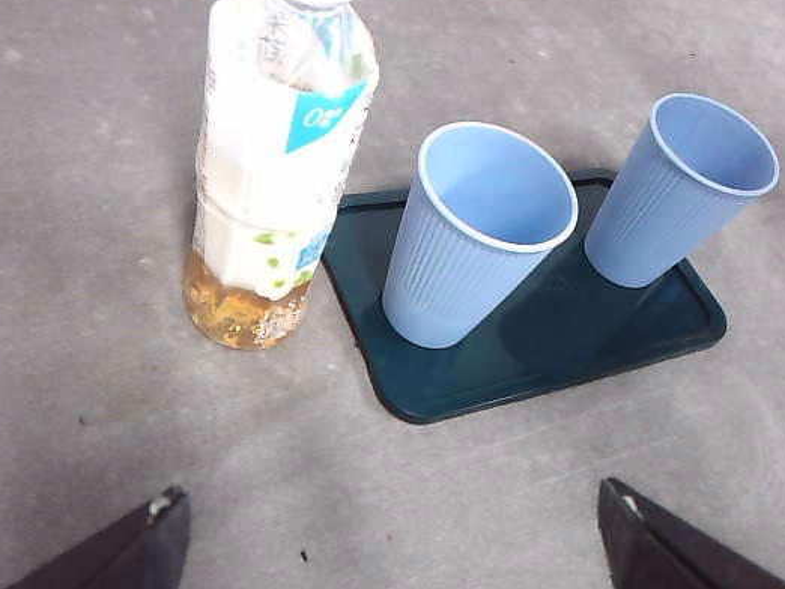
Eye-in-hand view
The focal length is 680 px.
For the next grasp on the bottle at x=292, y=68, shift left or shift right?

My answer: left.

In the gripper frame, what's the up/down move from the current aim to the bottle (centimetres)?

Offset is 7.6 cm up.

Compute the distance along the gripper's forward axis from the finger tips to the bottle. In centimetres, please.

I'd say 15.0 cm.

